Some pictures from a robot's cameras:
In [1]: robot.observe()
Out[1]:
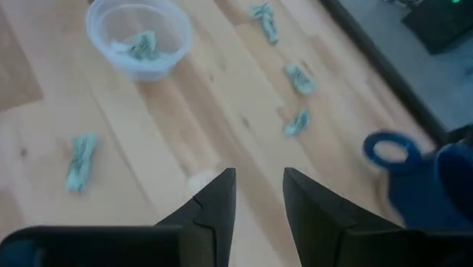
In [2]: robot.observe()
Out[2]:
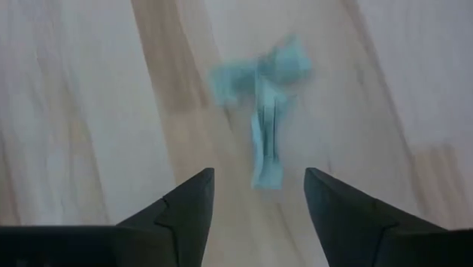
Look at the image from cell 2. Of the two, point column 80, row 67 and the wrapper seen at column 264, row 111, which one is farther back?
Point column 80, row 67

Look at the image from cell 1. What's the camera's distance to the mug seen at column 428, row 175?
11.0 inches

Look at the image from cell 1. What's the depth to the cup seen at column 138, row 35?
11.4 inches

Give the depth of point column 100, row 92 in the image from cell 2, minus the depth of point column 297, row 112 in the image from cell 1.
-8.2 inches

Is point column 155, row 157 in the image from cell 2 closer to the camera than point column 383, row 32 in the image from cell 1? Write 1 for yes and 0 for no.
1

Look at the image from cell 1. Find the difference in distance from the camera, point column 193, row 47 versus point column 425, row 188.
2.5 inches

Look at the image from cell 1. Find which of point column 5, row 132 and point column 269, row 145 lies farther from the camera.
Point column 269, row 145

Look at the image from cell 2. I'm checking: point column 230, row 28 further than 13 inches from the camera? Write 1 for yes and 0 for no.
0

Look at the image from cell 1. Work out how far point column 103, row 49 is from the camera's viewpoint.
9.4 inches

